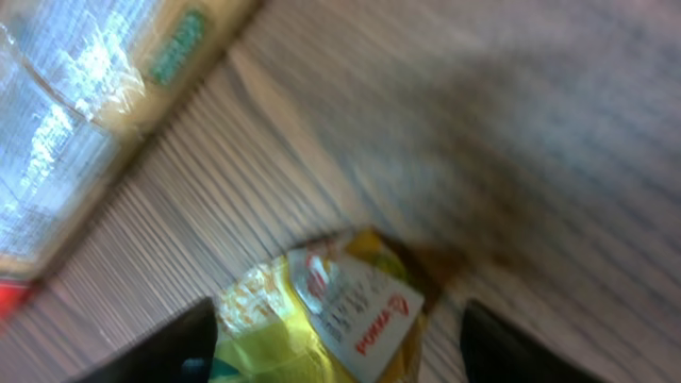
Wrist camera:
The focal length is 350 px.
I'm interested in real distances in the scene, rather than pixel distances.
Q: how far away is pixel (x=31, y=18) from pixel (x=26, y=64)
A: 0.016 m
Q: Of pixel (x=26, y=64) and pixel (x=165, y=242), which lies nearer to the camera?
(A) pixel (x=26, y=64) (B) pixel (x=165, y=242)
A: (A)
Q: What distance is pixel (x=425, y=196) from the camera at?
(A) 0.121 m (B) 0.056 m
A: (A)
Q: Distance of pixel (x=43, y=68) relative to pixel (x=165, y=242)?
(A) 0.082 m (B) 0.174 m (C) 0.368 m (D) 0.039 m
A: (A)
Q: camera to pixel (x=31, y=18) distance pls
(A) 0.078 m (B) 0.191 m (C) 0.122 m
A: (C)
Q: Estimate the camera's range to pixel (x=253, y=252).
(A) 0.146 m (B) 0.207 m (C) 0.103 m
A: (A)
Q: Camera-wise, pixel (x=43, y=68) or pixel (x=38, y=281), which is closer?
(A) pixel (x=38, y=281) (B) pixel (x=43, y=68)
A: (B)
